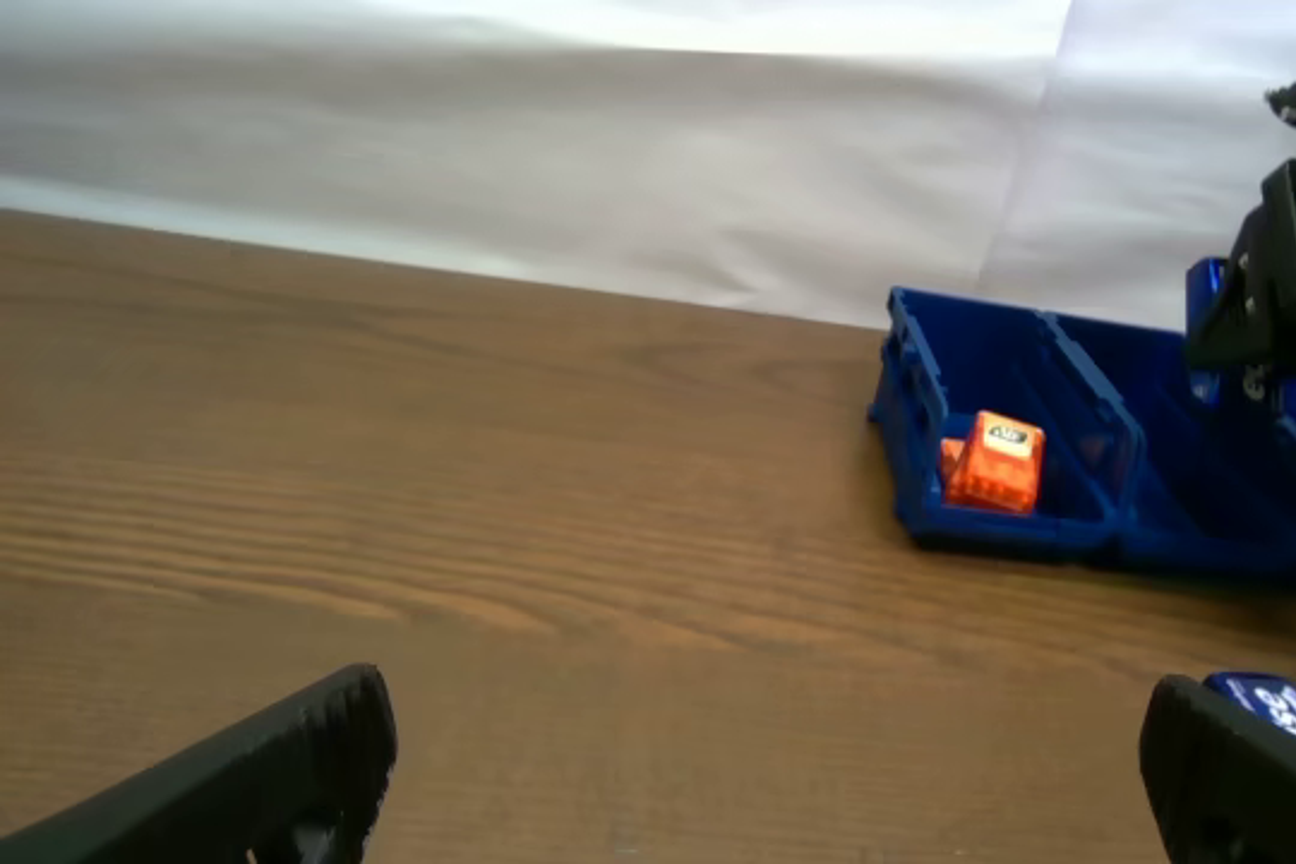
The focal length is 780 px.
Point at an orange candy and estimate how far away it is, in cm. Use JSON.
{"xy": [994, 481], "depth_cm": 38.5}
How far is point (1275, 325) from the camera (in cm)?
32.2
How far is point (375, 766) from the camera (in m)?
0.097
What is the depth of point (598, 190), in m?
0.561
